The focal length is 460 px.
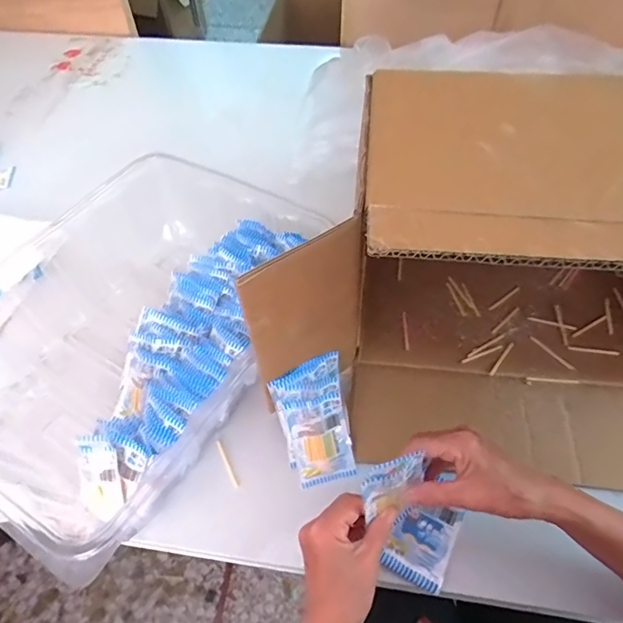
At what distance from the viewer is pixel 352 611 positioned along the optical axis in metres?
0.37

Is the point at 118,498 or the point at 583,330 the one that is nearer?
the point at 118,498

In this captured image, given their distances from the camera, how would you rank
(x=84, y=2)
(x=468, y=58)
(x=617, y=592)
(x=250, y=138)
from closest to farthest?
(x=617, y=592) → (x=468, y=58) → (x=250, y=138) → (x=84, y=2)

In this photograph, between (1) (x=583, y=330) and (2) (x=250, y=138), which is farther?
(2) (x=250, y=138)

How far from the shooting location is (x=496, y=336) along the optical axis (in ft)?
2.02

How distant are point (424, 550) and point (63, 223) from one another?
0.64 metres

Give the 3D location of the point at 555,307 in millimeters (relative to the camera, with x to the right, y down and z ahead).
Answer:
(337, -6, 631)

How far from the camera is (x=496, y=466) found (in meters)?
0.39

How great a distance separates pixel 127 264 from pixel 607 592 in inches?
28.59

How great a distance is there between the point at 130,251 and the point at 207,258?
0.607 feet

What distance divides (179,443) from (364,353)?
0.26 m

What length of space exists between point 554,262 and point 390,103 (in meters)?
0.43

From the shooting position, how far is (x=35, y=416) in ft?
1.84

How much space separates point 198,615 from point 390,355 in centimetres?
79.4

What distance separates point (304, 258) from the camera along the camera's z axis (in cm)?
37.5

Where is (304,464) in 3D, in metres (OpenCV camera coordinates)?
(-0.007, 0.171, 0.511)

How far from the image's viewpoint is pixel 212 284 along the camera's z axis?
585 millimetres

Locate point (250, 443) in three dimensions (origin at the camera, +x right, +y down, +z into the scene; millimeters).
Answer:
(-72, 156, 538)

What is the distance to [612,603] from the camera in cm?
44.4

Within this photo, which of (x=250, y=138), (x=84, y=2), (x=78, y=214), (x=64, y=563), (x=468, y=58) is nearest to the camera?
(x=64, y=563)

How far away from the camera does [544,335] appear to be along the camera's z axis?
0.62 m

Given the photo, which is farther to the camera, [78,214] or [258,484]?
[78,214]

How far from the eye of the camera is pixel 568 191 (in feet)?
2.11
